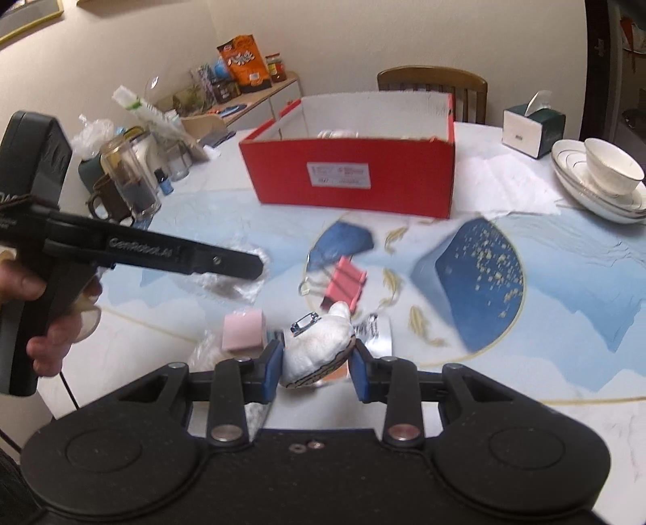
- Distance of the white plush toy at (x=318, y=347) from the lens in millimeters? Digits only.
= 129
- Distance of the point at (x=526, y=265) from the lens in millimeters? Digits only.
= 276
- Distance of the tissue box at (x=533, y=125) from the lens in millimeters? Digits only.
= 374
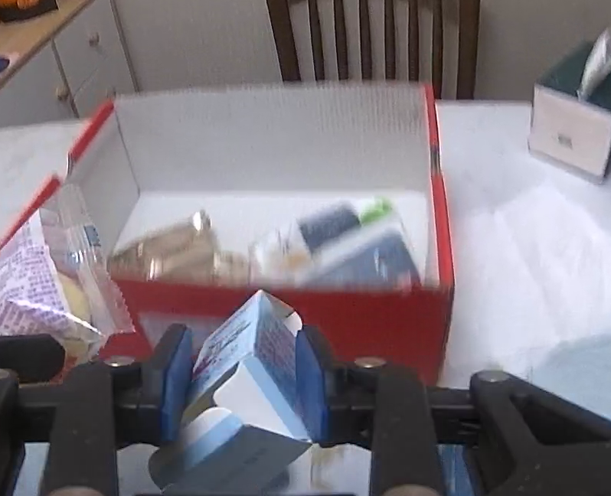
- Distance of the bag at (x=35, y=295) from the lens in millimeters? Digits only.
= 186
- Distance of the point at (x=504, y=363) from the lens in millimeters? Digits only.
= 365
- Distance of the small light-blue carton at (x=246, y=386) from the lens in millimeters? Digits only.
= 117
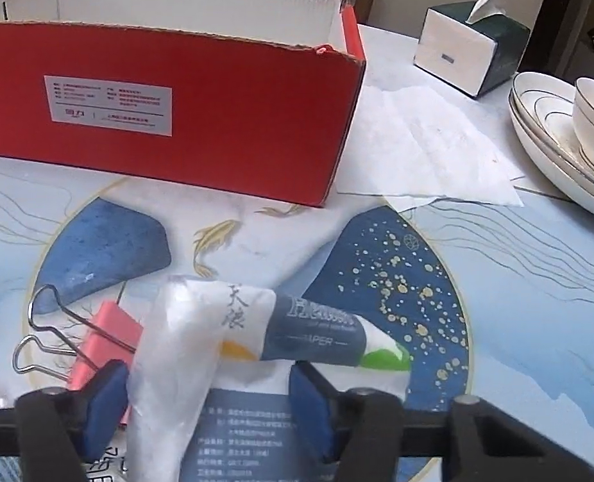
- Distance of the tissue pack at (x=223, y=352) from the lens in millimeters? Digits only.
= 134
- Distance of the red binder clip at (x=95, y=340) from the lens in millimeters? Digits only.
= 189
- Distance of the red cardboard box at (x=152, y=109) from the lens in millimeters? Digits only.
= 260
